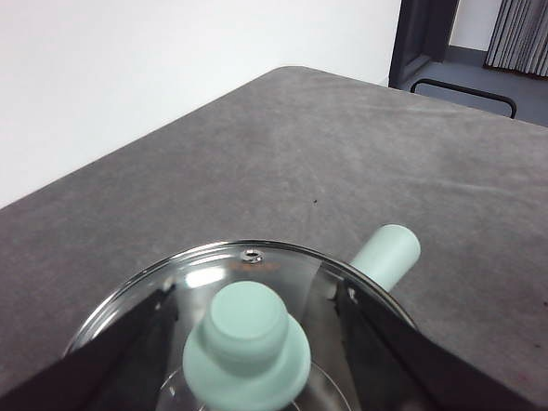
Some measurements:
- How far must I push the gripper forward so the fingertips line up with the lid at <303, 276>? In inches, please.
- 3.8 inches
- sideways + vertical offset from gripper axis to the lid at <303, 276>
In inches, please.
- right 0.9 inches; down 2.1 inches
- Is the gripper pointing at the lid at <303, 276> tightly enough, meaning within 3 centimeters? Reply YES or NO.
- NO
